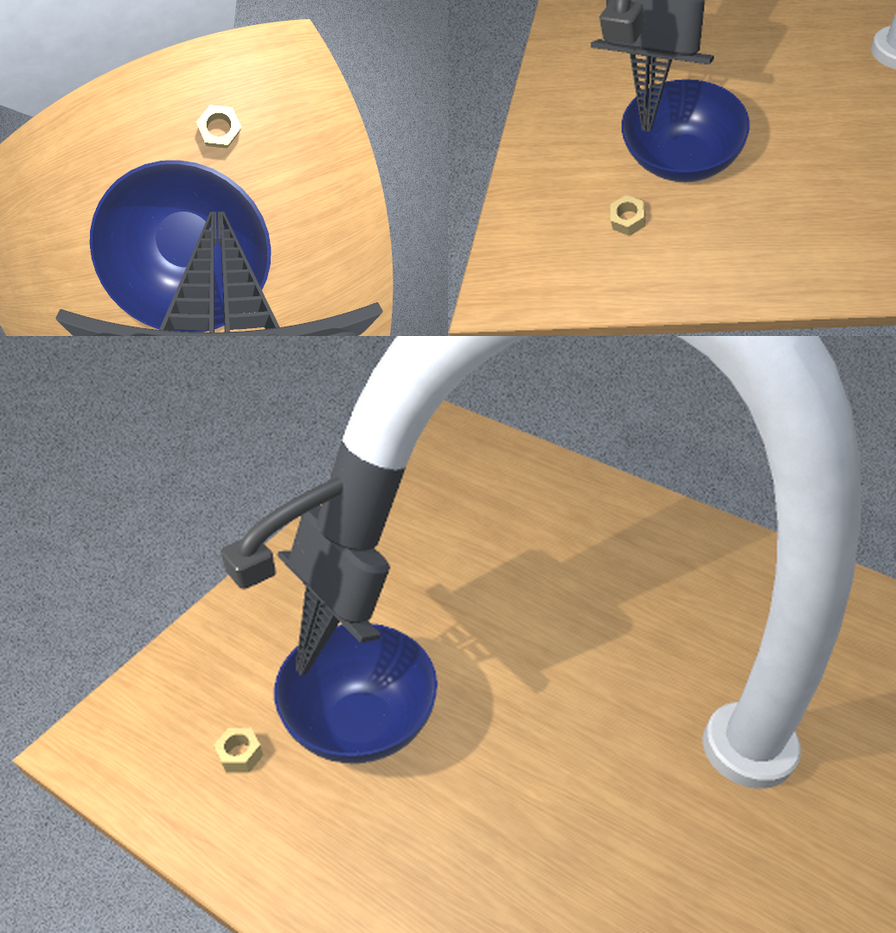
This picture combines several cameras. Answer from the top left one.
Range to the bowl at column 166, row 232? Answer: 21.0 centimetres.
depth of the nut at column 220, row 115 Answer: 21.2 centimetres.
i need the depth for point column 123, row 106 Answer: 22.3 centimetres.
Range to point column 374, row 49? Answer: 95.4 centimetres.
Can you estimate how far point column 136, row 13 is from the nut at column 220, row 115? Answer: 44.4 centimetres.
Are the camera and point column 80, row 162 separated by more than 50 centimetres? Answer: No.
